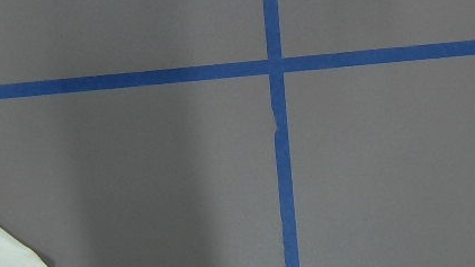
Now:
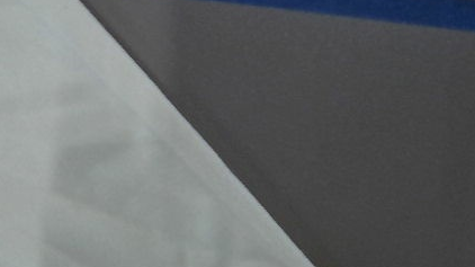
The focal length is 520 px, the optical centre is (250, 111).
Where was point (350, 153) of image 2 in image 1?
out of view
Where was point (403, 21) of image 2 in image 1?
out of view
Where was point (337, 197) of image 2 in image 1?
out of view
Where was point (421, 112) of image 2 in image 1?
[14, 137]
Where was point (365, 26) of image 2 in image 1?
out of view
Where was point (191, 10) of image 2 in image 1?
out of view
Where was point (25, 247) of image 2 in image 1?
out of view
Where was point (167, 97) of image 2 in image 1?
out of view
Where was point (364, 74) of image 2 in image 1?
out of view
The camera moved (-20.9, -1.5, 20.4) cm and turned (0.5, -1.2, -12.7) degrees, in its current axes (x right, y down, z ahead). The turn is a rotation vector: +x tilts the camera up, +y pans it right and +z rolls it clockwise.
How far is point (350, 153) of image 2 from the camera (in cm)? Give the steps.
In image 1: out of view, so can't triangulate
Estimated depth ≈ 16.3 cm
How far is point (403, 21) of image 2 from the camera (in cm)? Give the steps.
In image 1: out of view, so can't triangulate
Estimated depth ≈ 16.1 cm
